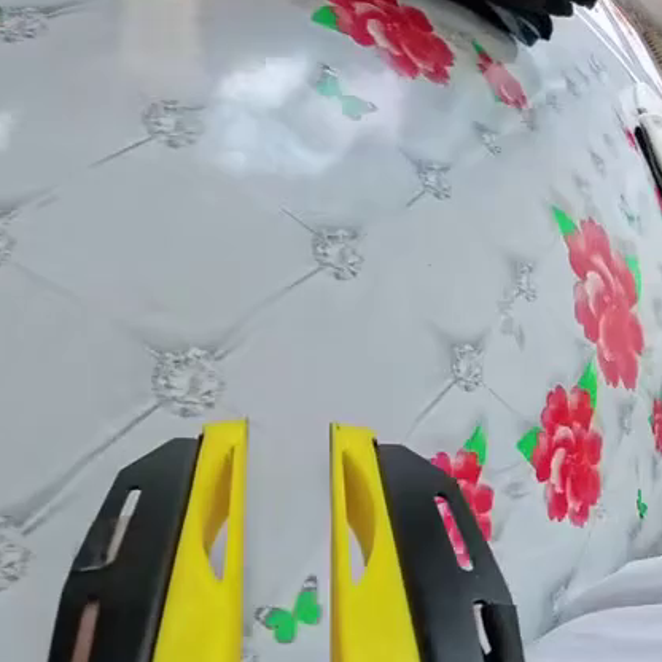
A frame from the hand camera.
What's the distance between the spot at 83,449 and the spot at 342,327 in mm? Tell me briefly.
Around 165 millimeters, point to point.
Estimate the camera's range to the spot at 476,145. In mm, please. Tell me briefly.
The camera is 420 millimeters from the spot at 476,145.
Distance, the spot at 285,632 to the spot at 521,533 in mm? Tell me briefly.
It's about 226 millimeters.
